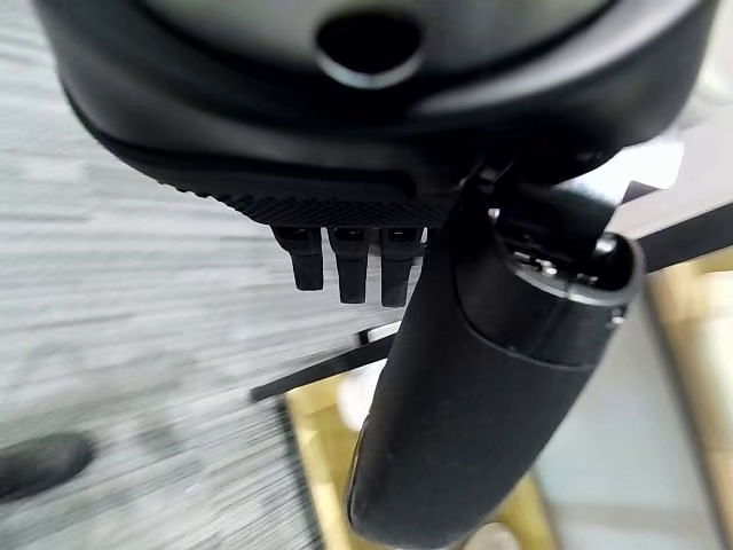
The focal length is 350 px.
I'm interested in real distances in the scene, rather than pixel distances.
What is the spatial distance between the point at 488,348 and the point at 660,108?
0.145 ft

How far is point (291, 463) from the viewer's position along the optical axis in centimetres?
63.8

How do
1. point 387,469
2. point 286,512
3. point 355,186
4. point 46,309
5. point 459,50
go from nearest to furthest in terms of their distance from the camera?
point 459,50, point 355,186, point 387,469, point 46,309, point 286,512

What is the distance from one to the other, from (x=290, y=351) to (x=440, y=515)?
64.1 cm

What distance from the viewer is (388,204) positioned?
7.4 centimetres

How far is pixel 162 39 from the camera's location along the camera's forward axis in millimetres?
41

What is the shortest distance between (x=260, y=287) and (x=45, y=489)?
0.415 meters

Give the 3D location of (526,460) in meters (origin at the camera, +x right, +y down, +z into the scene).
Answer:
(0.032, 0.038, 0.077)

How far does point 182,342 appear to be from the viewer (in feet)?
1.913

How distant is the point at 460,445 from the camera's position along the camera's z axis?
3.04 inches

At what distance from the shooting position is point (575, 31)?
0.134ft

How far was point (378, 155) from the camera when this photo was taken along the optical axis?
55 millimetres

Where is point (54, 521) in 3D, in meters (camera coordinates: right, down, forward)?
(-0.427, 0.302, 0.439)

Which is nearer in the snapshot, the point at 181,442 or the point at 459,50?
the point at 459,50

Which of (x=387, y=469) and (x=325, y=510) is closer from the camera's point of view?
(x=387, y=469)

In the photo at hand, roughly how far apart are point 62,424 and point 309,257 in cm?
55.6

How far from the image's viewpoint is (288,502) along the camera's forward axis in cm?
61.8

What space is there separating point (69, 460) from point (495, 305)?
0.622 m

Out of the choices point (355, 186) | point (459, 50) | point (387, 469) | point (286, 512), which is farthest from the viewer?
point (286, 512)

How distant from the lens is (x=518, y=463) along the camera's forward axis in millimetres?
78

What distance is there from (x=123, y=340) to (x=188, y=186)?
0.600 meters

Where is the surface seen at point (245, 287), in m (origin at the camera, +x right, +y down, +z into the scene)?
(-0.269, -0.004, 0.677)

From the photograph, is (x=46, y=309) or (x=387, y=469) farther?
(x=46, y=309)
